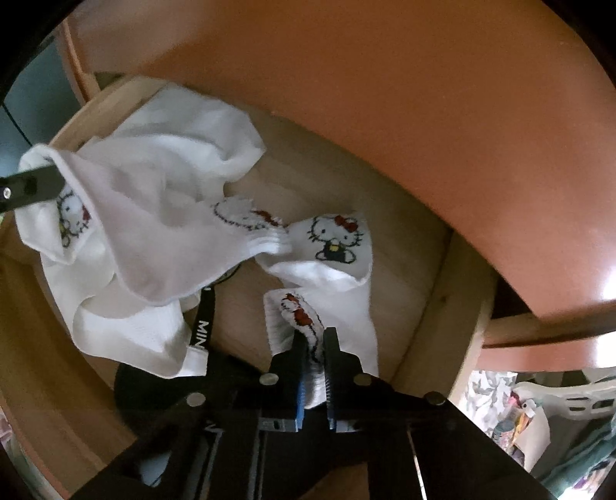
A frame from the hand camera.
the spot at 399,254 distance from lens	15.3cm.
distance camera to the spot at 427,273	15.6cm.
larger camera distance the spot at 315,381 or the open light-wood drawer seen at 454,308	The open light-wood drawer seen at 454,308.
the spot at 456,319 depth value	14.6cm.
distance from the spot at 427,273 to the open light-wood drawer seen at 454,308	3.4cm.
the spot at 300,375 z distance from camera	8.3cm.
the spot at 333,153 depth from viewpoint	15.5cm.
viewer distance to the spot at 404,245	15.5cm.
